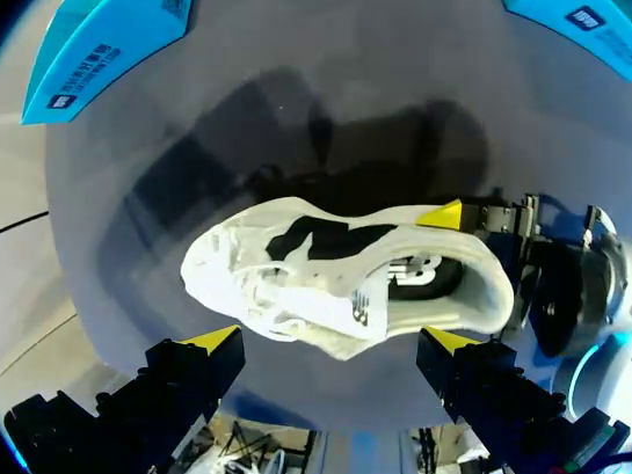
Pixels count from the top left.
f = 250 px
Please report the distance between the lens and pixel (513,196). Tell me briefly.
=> Approximately 19.6 centimetres.
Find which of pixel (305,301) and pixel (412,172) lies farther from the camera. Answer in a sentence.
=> Pixel (412,172) is further away.
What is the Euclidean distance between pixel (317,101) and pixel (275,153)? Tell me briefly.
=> Looks like 6.5 centimetres.
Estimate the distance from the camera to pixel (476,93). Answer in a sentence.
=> It's 17.6 centimetres away.
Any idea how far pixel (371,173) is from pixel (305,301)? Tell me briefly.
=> Approximately 13.4 centimetres.
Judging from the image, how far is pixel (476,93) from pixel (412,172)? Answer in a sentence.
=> The distance is about 11.5 centimetres.
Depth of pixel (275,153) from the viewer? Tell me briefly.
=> Estimated at 22.8 centimetres.
